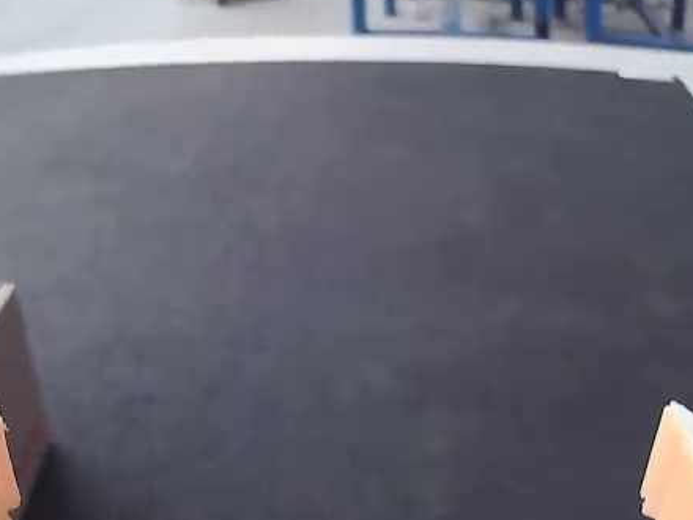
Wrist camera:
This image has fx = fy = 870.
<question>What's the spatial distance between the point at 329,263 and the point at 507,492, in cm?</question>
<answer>The distance is about 22.5 centimeters.</answer>
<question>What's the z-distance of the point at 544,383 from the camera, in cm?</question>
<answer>Looks like 42.8 centimeters.</answer>
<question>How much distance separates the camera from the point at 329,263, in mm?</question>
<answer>About 547 millimeters from the camera.</answer>
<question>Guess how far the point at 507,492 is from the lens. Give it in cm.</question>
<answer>It's about 36.1 centimeters away.</answer>
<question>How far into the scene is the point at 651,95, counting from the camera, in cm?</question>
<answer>85.2 centimeters from the camera.</answer>
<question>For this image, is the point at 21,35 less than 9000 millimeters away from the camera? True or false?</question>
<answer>True</answer>
